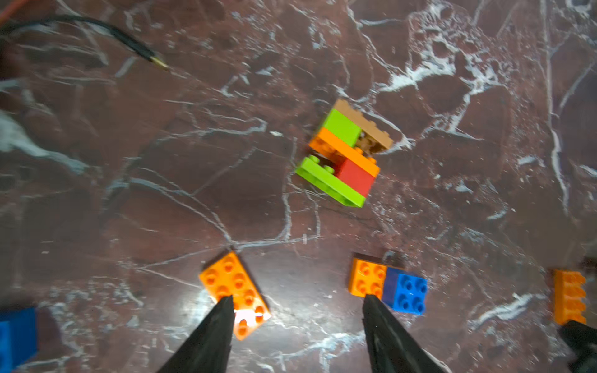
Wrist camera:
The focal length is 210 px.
- Sideways adjustment for the blue brick at [405, 288]? A rough figure will do.
- It's 98 millimeters to the right.
- Are my fingertips within 160 millimeters of the orange brick at [224, 278]? Write 1 for yes and 0 for no.
- 1
- how much further forward from the gripper tips to the blue brick at [405, 288]
A rough figure will do.
- Something like 68 millimeters.
